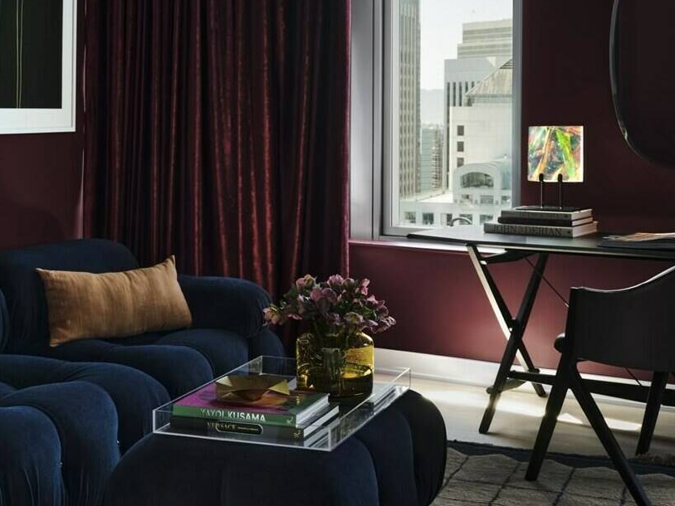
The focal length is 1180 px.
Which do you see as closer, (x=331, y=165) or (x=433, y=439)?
(x=433, y=439)

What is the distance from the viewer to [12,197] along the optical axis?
484 cm

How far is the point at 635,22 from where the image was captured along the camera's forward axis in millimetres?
4761

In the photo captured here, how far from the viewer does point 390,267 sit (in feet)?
17.6

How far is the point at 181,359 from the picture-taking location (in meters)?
3.91

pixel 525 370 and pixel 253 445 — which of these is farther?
pixel 525 370

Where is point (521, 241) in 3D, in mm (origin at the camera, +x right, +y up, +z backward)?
(662, 41, -4306)

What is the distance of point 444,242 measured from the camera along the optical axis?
514 centimetres

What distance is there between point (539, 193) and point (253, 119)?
4.25 feet

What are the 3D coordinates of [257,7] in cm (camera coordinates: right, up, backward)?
(-35, 109, -520)

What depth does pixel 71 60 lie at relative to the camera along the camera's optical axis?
517 centimetres

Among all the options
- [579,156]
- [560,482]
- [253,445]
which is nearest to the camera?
[253,445]

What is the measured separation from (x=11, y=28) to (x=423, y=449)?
2520 millimetres

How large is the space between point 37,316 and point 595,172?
2.30 meters

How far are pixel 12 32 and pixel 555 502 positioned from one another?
2.78 metres

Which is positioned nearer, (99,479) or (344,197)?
(99,479)

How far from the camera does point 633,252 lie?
4090 millimetres

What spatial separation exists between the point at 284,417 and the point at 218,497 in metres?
0.27

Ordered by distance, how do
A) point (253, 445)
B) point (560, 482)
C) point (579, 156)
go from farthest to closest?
1. point (579, 156)
2. point (560, 482)
3. point (253, 445)

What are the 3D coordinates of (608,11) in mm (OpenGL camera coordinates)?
(1093, 976, -4808)

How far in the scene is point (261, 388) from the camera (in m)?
3.10

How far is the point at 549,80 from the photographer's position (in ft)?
16.2

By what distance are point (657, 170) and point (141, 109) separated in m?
2.27
